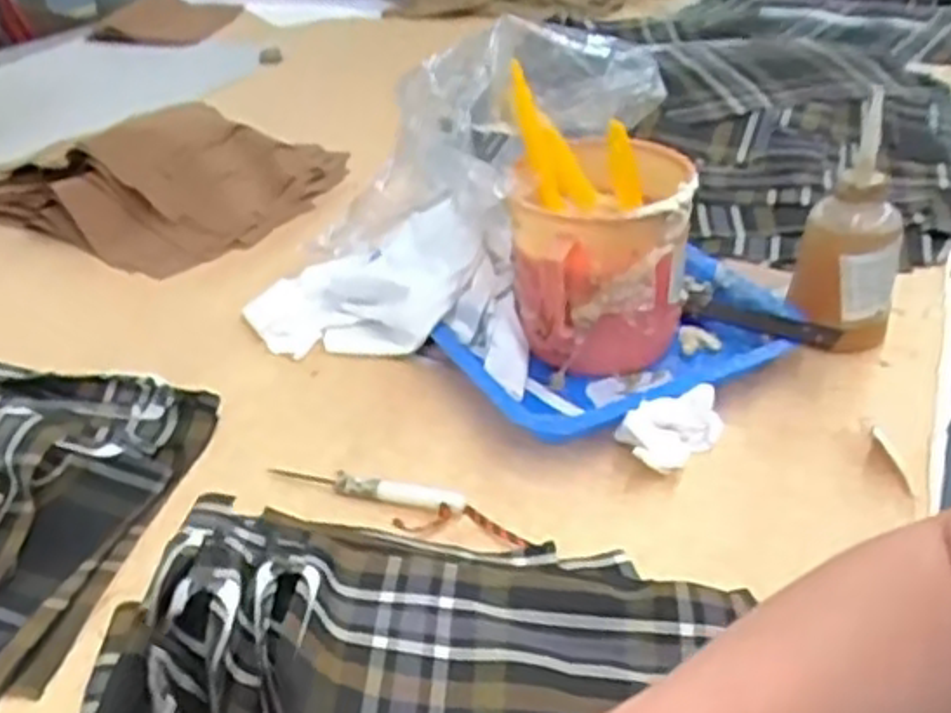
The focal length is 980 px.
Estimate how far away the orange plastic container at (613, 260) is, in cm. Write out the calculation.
Opposite edges: (632, 138), (630, 373)
Real size ≈ 15.9 cm
Size in pixels = √((632 - 630)² + (373 - 138)²) = 235 px
Distance = focal length × real size / size in pixels = 980 × 15.9 / 235 = 66.3 cm
